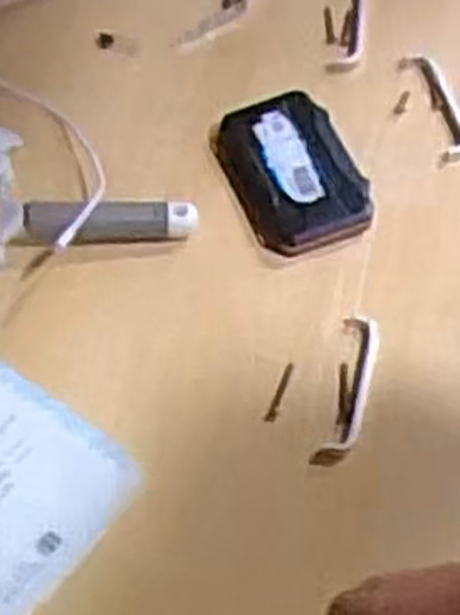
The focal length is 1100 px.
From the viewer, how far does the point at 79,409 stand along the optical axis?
675 millimetres

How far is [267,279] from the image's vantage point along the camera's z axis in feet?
2.392

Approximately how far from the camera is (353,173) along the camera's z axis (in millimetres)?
758

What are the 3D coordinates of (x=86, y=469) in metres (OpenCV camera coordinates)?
(-0.086, 0.097, 0.646)

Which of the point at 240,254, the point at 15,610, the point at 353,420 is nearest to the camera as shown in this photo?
the point at 15,610

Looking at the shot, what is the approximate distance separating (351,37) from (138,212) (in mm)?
238

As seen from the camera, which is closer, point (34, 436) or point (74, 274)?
point (34, 436)

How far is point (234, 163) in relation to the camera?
0.779 m

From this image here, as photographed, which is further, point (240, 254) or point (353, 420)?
point (240, 254)

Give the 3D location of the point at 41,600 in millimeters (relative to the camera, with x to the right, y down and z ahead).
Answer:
(-107, 166, 606)

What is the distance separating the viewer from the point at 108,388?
2.239 feet

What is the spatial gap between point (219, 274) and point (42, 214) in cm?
12.5

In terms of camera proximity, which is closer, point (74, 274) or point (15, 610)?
point (15, 610)

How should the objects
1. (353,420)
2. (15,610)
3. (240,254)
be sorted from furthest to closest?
(240,254) > (353,420) > (15,610)

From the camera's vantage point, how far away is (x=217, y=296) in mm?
724

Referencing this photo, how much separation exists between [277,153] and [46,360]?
211mm

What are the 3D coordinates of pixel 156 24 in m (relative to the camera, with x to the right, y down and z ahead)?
(-0.057, -0.215, 0.863)

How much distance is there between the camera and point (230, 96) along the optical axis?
0.848 metres

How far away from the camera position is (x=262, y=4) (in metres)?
0.868

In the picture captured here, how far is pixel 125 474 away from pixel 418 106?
35.4cm

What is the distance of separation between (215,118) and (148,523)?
1.120 feet

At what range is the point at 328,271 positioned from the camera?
2.378 ft

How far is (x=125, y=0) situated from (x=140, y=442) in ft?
1.237
